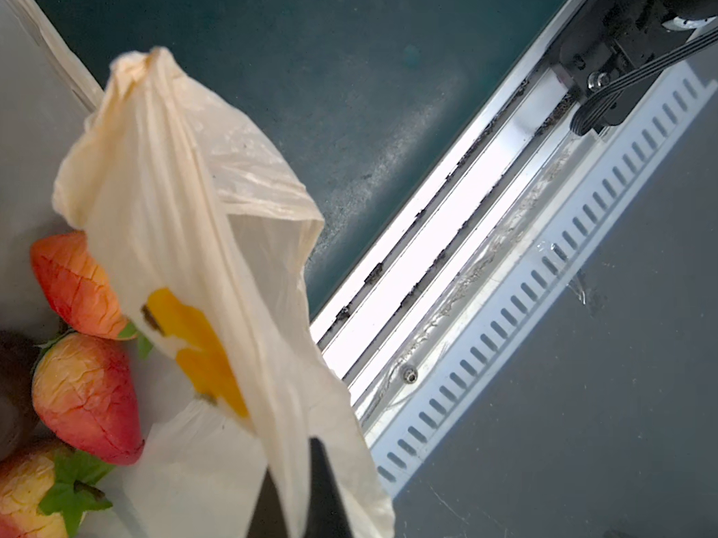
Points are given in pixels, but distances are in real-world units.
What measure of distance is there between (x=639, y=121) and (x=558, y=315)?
0.138m

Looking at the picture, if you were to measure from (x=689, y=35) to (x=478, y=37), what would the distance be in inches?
5.49

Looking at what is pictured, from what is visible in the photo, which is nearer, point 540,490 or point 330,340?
point 330,340

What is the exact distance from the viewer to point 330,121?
268 millimetres

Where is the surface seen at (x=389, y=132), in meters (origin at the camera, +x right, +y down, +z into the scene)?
(0.017, -0.080, 0.281)

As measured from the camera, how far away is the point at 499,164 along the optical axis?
0.312 metres

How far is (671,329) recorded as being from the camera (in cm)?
39.4

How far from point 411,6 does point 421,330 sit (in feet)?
0.633

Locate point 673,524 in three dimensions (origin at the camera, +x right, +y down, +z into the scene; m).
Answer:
(0.254, 0.194, 0.443)

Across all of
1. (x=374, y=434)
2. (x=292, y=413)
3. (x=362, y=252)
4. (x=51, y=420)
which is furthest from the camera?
(x=374, y=434)

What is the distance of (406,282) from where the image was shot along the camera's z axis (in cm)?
31.1

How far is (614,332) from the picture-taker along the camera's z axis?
37.7cm

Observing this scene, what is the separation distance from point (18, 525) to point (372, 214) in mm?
232

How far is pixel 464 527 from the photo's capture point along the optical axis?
37.3 cm

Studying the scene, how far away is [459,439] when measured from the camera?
0.353 meters

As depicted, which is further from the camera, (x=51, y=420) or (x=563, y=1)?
(x=563, y=1)

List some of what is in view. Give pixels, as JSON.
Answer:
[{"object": "plastic bag", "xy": [200, 214]}]

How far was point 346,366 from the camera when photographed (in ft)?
1.025
